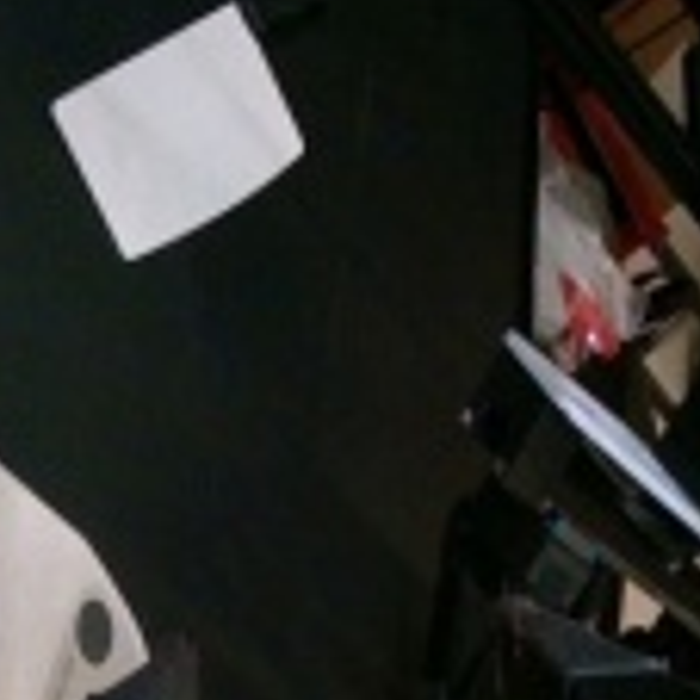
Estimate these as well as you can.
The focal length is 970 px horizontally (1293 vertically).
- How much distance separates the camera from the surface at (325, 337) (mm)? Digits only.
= 395
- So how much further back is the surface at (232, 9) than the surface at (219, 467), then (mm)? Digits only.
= 79
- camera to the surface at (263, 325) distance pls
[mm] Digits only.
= 373
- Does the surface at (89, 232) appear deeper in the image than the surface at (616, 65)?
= Nope.
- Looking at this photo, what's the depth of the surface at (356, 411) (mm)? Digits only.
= 395
